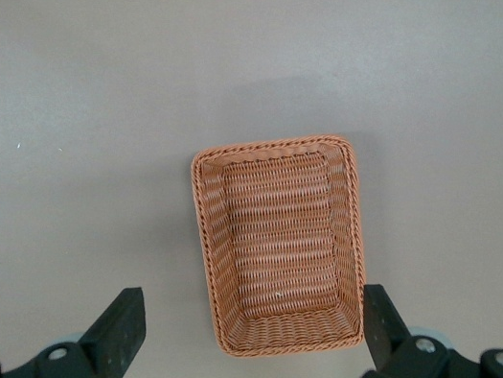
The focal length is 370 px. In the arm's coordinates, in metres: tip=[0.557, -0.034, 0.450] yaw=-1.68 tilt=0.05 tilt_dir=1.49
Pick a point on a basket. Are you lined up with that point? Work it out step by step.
Basket: at (278, 210)
Spot straight below the gripper: (284, 162)
Offset right in the picture ~ -0.012 m
Offset up in the picture ~ -0.081 m
Picture right, in the arm's axes = (cos(yaw), sin(yaw)) = (cos(-1.68), sin(-1.68)) = (-0.109, -0.994)
Picture up, in the arm's axes = (-sin(yaw), cos(yaw)) = (0.994, -0.109)
Move = offset right * picture right + offset up * picture up = -0.012 * (-0.109, -0.994) + (-0.081) * (0.994, -0.109) = (-0.079, 0.021) m
Goal = tip + move = (0.557, -0.034) + (-0.079, 0.021) = (0.478, -0.013) m
Length of the move = sqrt((-0.079)**2 + 0.021**2) = 0.082 m
Lined up (within 0.02 m)? 0.082 >= 0.02, so no
